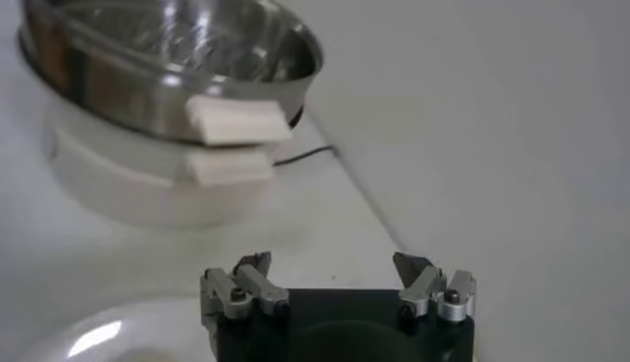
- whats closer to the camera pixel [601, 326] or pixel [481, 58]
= pixel [601, 326]
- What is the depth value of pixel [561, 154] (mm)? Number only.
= 352
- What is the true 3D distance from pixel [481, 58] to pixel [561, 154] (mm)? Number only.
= 159
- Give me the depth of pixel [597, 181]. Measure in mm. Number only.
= 328
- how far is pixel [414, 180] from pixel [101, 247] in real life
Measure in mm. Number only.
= 441
